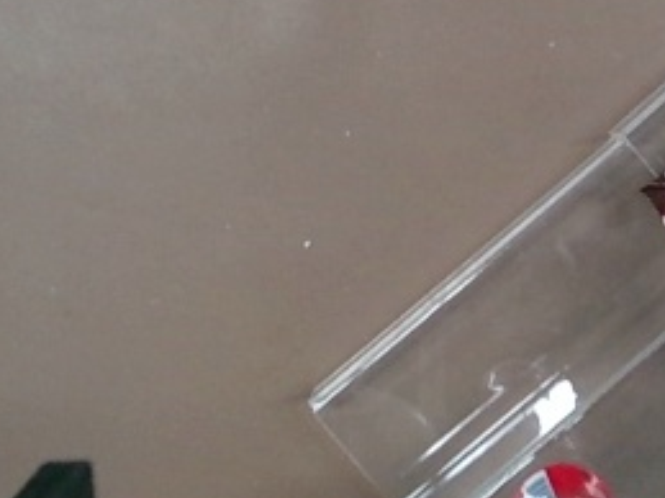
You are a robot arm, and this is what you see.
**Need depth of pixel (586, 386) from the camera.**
Approximately 58.8 cm

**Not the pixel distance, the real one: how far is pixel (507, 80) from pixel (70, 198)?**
Approximately 26.3 cm

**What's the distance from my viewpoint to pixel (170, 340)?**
Approximately 62.1 cm

